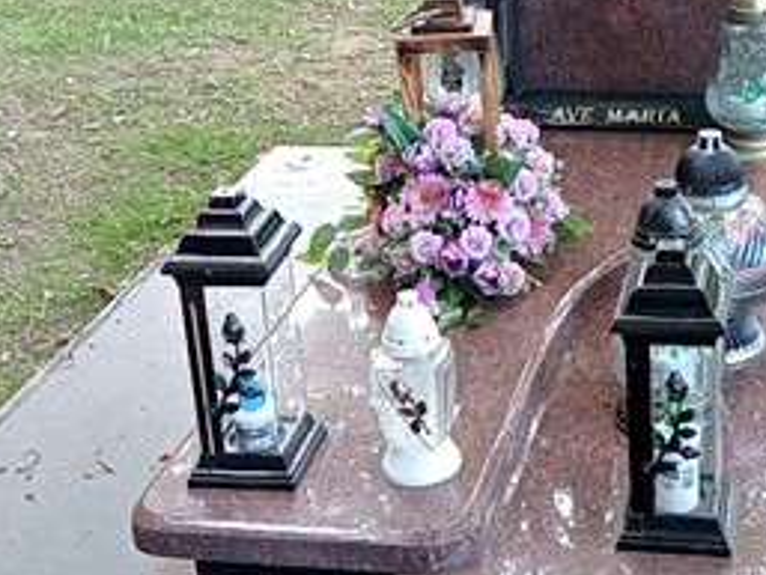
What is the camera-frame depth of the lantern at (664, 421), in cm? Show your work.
Edges: (666, 246), (674, 553)
Actual span across the view ≈ 38.7 cm
Span in the image = √((674 − 666)² + (553 − 246)²) = 307 px
Focal length ≈ 1540 px
Distance from the camera = focal length × actual span ÷ span in the image = 1540 × 38.7 ÷ 307 = 194.1 cm
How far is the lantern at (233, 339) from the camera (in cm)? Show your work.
Edges: (224, 190), (260, 490)
Actual span across the view ≈ 39.8 cm
Span in the image = √((260 − 224)² + (490 − 190)²) = 302 px
Distance from the camera = focal length × actual span ÷ span in the image = 1540 × 39.8 ÷ 302 = 203.0 cm
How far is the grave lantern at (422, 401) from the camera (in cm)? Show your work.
Edges: (407, 289), (422, 488)
Actual span across the view ≈ 26.4 cm
Span in the image = √((422 − 407)² + (488 − 289)²) = 200 px
Distance from the camera = focal length × actual span ÷ span in the image = 1540 × 26.4 ÷ 200 = 203.3 cm
